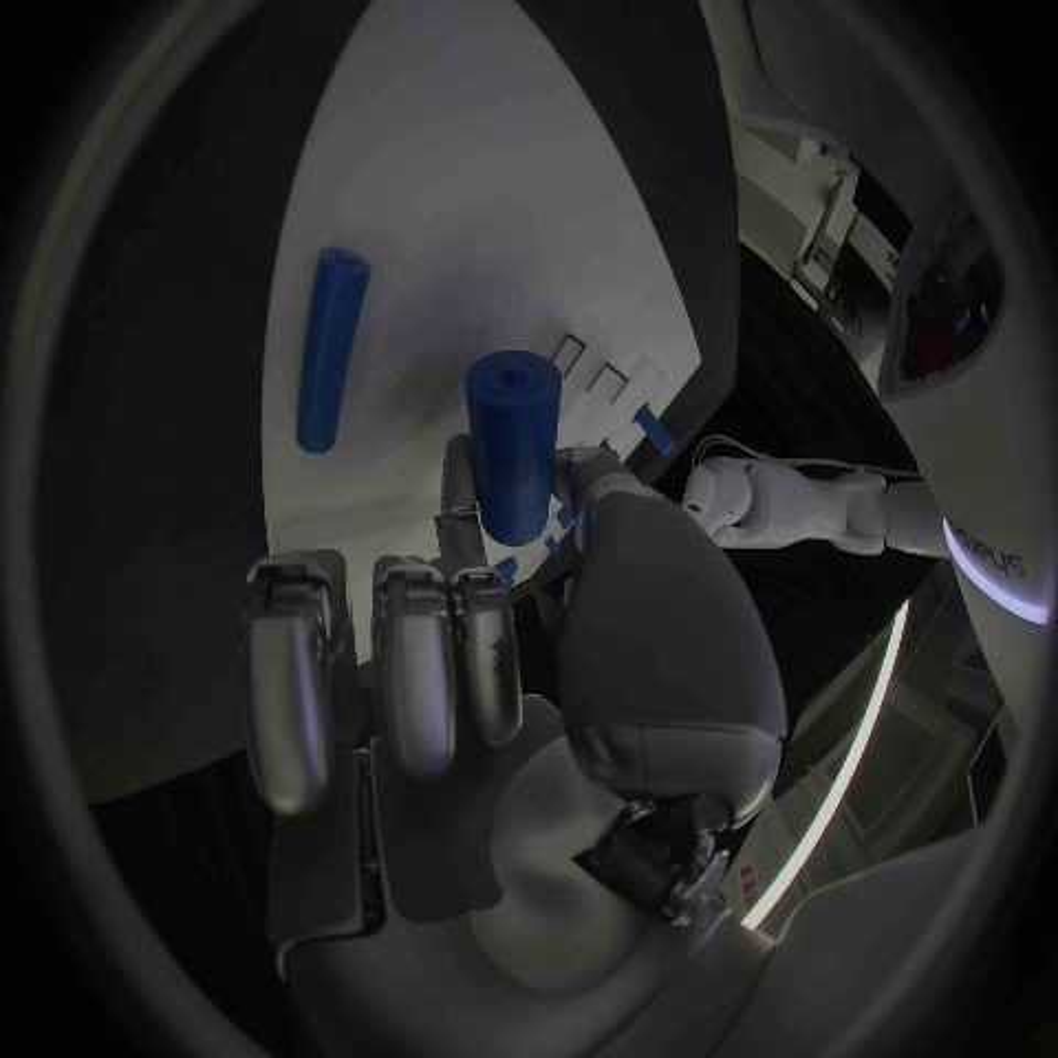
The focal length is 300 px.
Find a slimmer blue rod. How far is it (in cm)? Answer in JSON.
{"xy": [329, 347], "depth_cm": 6.5}
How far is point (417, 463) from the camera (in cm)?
14.5
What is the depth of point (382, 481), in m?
0.135
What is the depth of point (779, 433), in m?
0.937
